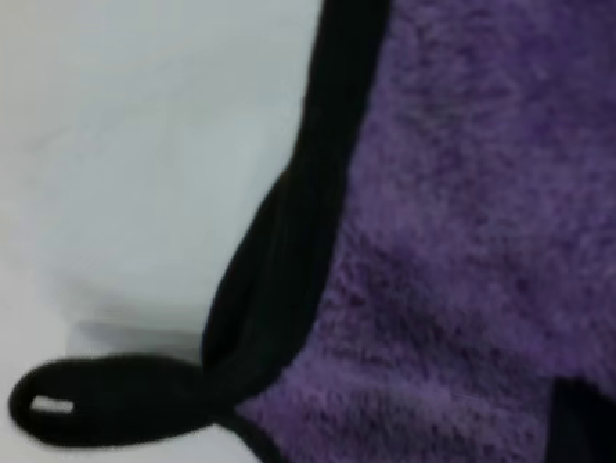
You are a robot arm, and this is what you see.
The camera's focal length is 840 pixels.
(1) Quick sanity check: the spot at pixel 378,311 more than 4 in out from the camera? Yes or no?
Solution: Yes
(2) Guess how far the spot at pixel 335,208 is from the lens.
Solution: 5.2 in
(3) What's the range from the camera to the spot at pixel 314,325?
Solution: 5.6 in
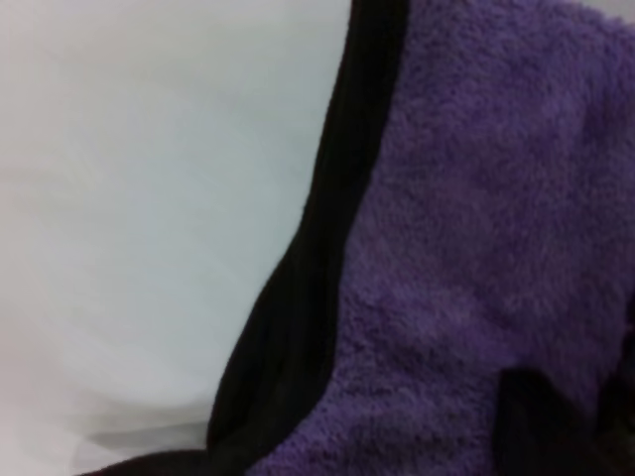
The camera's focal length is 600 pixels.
(4) Quick sanity check: the spot at pixel 84,200 more than 10 in out from the camera? Yes or no?
Solution: No
(5) Guess how far the spot at pixel 334,176 is from the lens.
Solution: 4.9 in
(6) What's the range from the camera to the spot at pixel 59,18?
Solution: 4.9 in
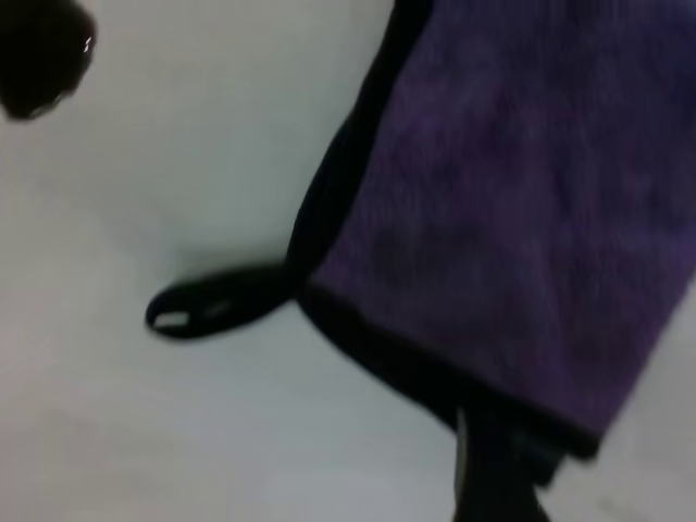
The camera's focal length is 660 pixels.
(7) Quick sanity check: the spot at pixel 573,226 more than 4 in out from the camera? Yes or no?
Solution: Yes
(8) Guess how far the spot at pixel 322,104 is from the lens.
Solution: 7.6 in
(9) What's the range from the camera to the spot at pixel 184,454?
Solution: 8.8 in
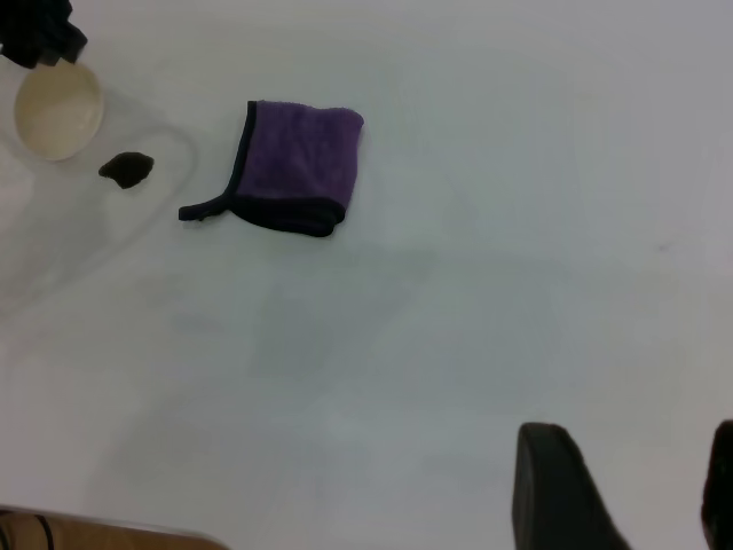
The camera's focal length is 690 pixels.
(10) Quick sanity check: the spot at pixel 687,117 more than 50 in out from the camera? Yes or no?
Solution: No
(11) Guess how far the spot at pixel 687,340 is from the lens.
Solution: 20.1 in
(12) What's the range from the camera to the spot at pixel 584,486?
Solution: 4.0 in
